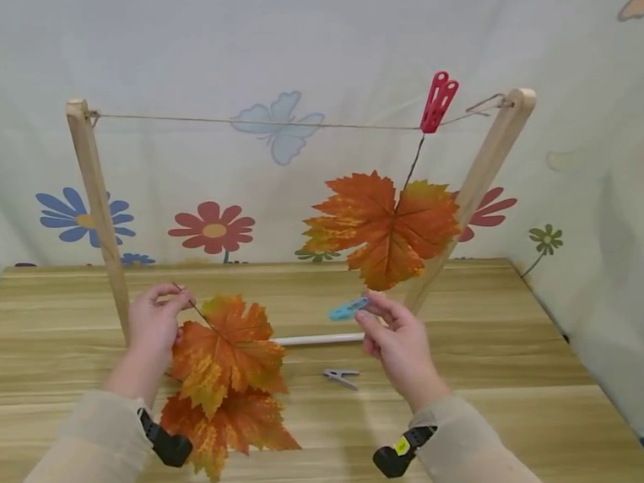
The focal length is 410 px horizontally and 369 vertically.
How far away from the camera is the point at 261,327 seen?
567mm

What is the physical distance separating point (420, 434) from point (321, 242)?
0.25 metres

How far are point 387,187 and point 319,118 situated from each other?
17.5 cm

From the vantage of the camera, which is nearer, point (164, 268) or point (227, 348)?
point (227, 348)

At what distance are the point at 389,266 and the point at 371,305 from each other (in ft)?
0.21

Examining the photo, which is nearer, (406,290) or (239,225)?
(406,290)

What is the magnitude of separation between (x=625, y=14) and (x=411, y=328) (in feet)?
1.47

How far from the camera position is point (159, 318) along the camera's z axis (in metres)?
0.45

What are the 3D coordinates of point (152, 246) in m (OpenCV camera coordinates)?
(-0.312, 0.009, 0.725)

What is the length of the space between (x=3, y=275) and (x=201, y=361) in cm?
51.3

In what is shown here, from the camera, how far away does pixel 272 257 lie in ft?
2.68

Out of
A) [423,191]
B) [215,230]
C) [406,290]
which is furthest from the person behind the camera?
[215,230]

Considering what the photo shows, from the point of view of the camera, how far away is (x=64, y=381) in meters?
0.56

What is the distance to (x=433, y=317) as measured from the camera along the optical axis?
30.69 inches

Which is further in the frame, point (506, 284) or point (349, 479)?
point (506, 284)

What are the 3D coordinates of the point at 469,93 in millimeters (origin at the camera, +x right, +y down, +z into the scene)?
(181, -206, 577)

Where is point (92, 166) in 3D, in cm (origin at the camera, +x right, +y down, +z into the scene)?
(-20.3, -7.4, 34.0)

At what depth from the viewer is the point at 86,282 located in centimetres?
74.3

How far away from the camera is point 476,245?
0.89 meters

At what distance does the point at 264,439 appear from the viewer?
55.1 centimetres

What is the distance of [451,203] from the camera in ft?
1.60

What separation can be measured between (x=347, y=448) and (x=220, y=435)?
6.91 inches

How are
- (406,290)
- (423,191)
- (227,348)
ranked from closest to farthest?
(423,191)
(227,348)
(406,290)
